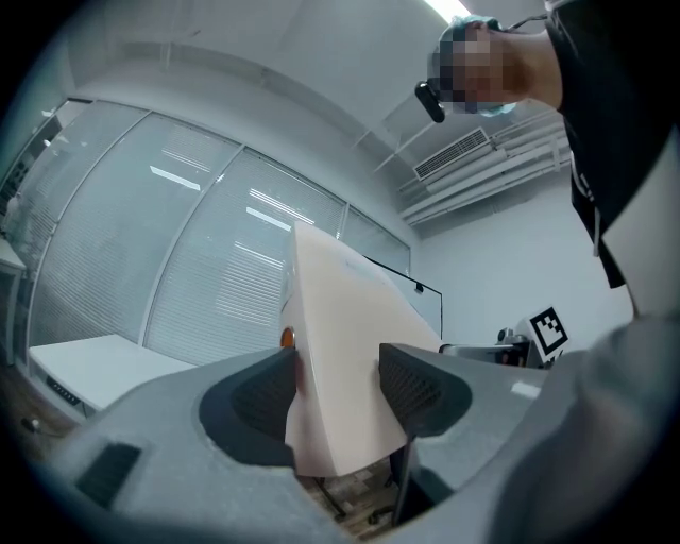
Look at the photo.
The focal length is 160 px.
**Give the range difference of the spot at <308, 123> relative to the point @ <340, 352>.**
1.38 metres.

**Work out how far the point @ <340, 352> is from the spot at <308, 123>.**
2.26 metres.

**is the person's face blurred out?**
yes, the face has been pixelated.

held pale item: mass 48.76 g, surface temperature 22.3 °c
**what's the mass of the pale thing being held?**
48.76 g

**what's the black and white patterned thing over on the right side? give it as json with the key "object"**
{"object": "square fiducial marker"}

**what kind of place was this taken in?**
an office or lab-like room

